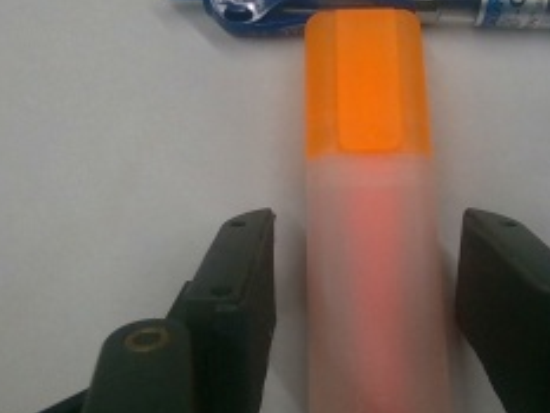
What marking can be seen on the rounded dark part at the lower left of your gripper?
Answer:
A brownish-gold ring
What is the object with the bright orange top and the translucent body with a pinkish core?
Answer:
It is an orange highlighter.
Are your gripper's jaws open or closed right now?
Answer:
My gripper's jaws are open.
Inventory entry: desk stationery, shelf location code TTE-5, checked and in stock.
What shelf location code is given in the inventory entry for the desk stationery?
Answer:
The shelf location code is TTE-5.
How do the orange highlighter at (376, 289) and the surface at (548, 140) compare, which is closer to the camera?
Answer:
The orange highlighter at (376, 289).
